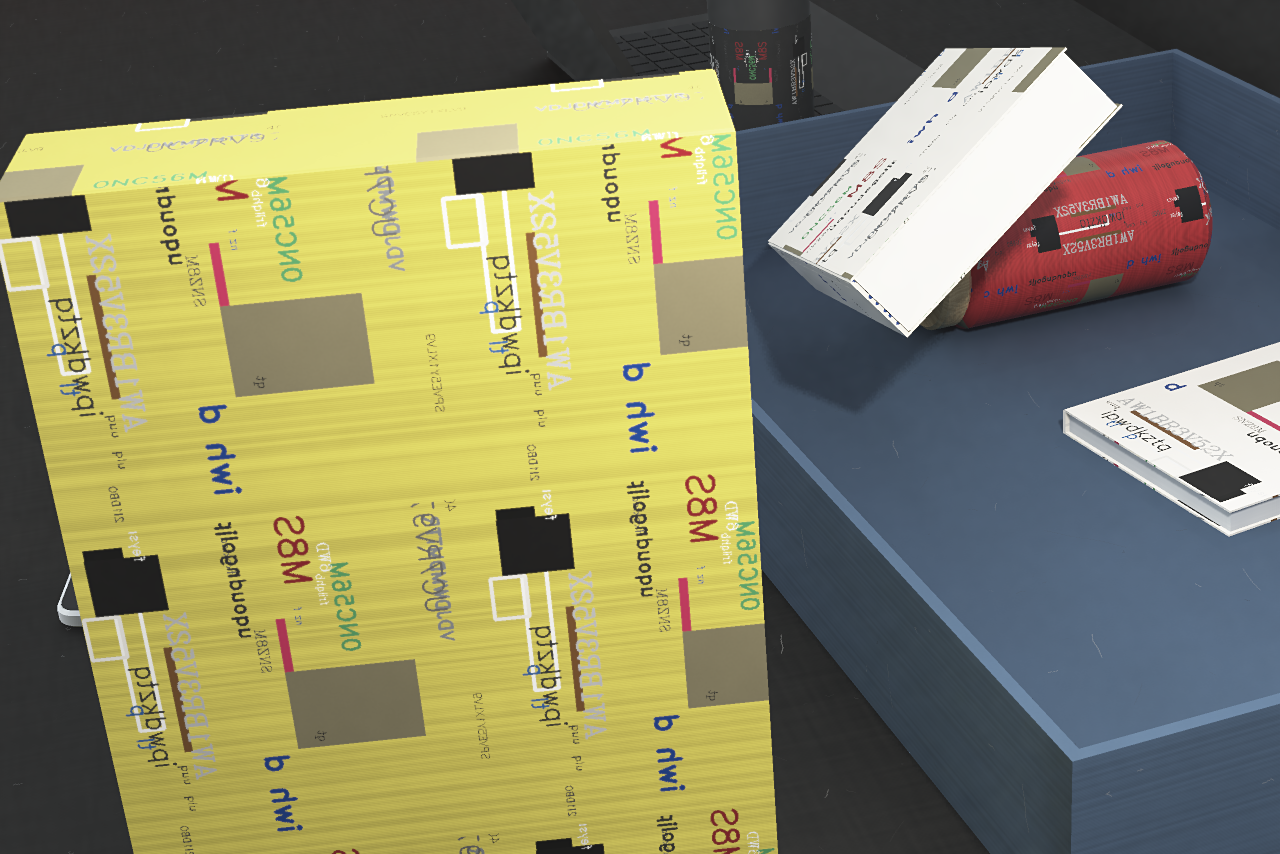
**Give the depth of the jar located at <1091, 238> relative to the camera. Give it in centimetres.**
109.9 cm.

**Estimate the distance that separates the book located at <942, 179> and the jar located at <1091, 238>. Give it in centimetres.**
20.2 cm.

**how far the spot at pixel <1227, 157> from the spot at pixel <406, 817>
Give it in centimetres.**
78.4 cm.

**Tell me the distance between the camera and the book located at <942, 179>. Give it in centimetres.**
92.4 cm.

